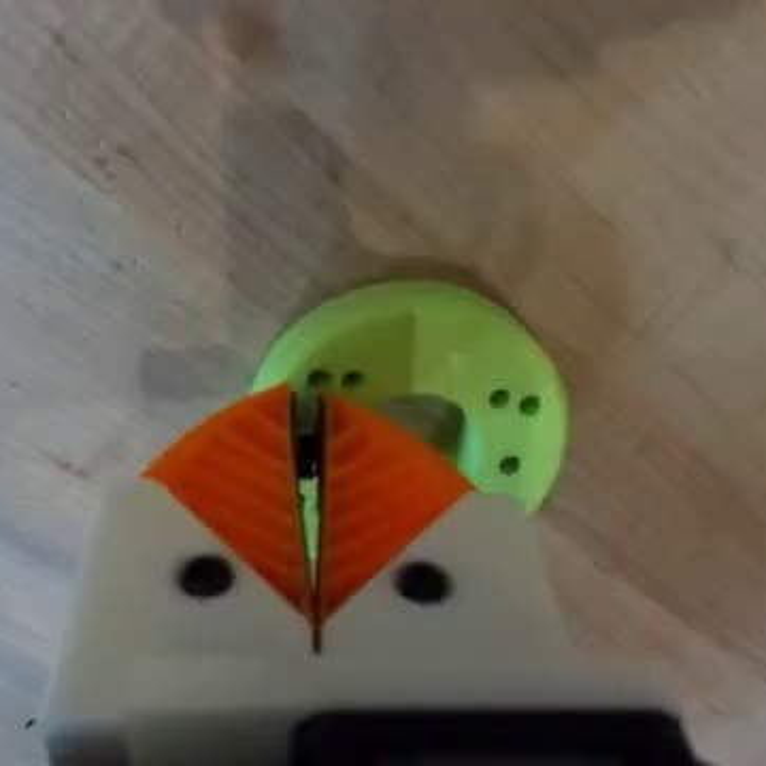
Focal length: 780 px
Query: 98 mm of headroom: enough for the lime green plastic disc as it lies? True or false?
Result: True
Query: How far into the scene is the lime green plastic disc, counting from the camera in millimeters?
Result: 175 mm
